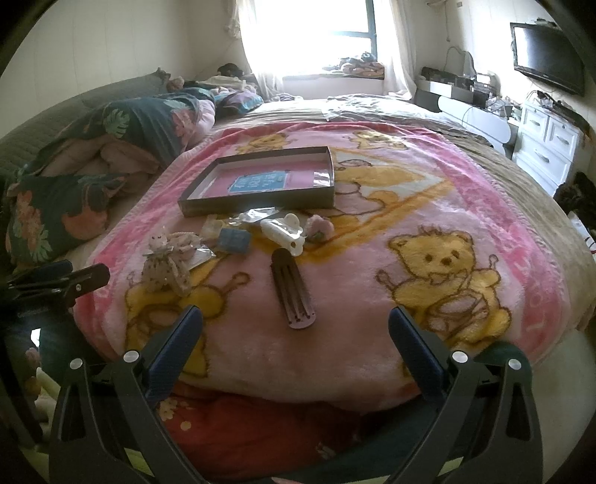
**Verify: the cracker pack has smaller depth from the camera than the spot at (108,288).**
No cracker pack in this image

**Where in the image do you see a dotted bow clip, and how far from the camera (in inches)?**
(168,263), 10 inches

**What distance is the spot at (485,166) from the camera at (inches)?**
About 20 inches

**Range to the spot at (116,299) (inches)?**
About 11 inches

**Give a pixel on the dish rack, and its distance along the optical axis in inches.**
Dish rack not visible

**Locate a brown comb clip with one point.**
(292,289)

